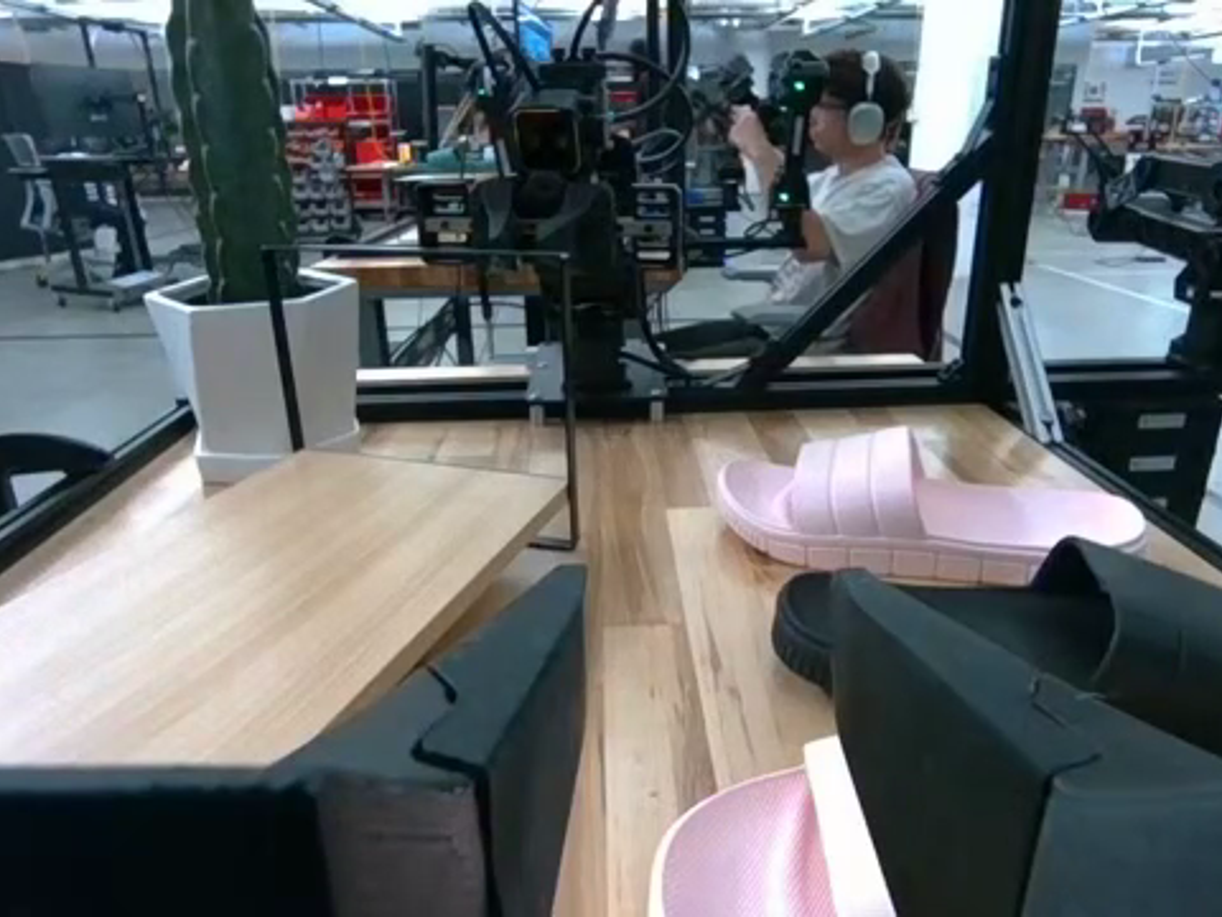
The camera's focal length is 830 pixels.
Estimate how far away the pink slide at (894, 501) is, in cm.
52.2
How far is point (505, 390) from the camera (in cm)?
79.4
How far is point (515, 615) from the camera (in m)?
0.089
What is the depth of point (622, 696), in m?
0.392
